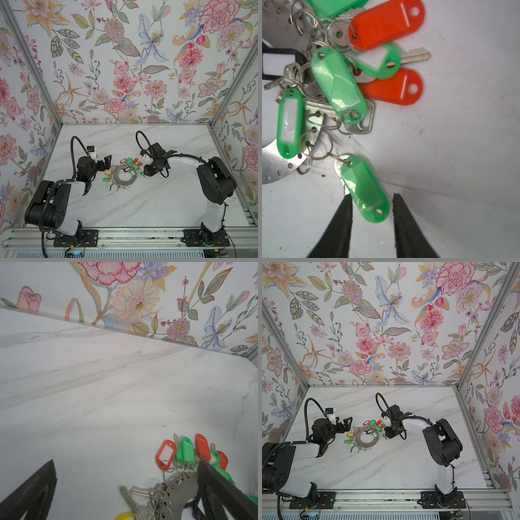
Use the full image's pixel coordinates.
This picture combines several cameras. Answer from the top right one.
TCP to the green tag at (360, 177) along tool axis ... 1.3 centimetres.
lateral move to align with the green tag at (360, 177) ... Left: 0.7 centimetres.
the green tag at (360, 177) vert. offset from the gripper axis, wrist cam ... Up: 0.8 centimetres.
